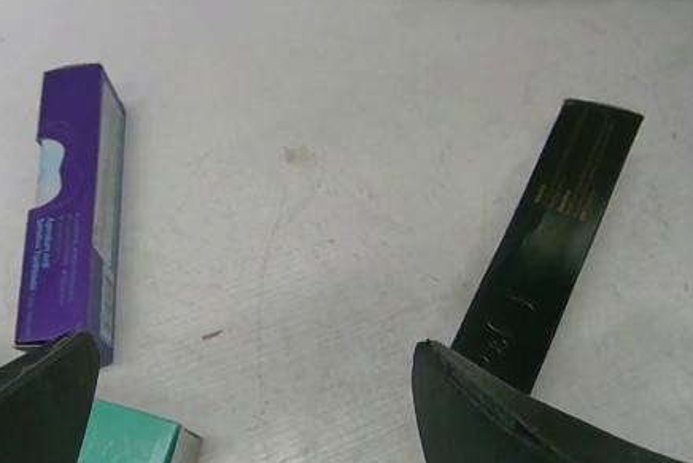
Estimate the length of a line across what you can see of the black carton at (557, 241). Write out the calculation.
True size ≈ 3.9 cm
Edges: (511, 220), (587, 256)
Size in pixels = sqrt((587 - 511)^2 + (256 - 220)^2) = 84 px
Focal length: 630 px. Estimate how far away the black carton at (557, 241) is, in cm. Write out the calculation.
Depth = focal length * true size / size in pixels = 630 * 3.9 / 84 = 29.2 cm
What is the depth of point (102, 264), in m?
0.358
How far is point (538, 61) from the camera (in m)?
0.408
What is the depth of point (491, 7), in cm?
43.2
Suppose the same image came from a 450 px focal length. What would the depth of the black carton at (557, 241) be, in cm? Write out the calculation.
Depth = focal length * true size / size in pixels = 450 * 3.9 / 84 = 20.9 cm
